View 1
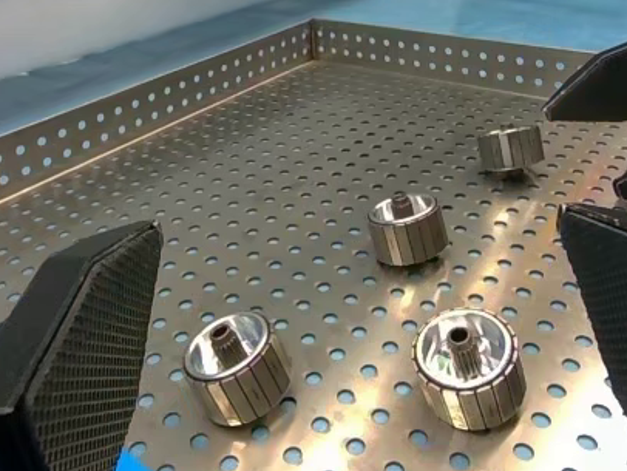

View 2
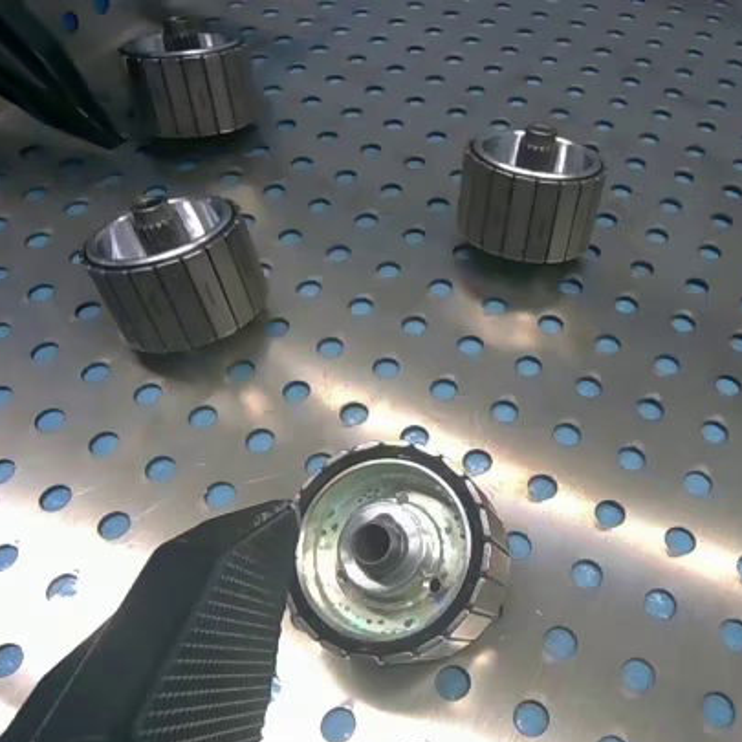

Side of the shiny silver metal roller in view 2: right.
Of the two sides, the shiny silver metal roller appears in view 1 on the right.
